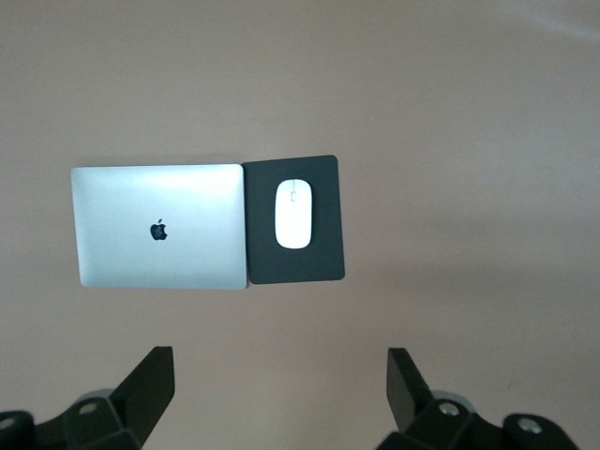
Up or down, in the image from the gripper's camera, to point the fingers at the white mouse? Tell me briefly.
The gripper should go up.
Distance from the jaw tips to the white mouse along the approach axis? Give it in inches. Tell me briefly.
Roughly 17.2 inches ahead of the tips.
